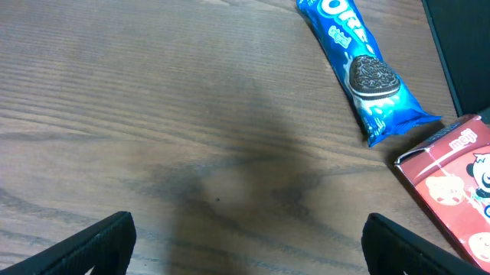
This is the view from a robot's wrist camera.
> Before grasping, the arm should get the Hello Panda box seen at (445, 166) into the image centre. Should the camera yaw left or right?
right
> Cropping away the half of the image without the part of the Hello Panda box seen at (445, 166), which half would be kept, right or left?
right
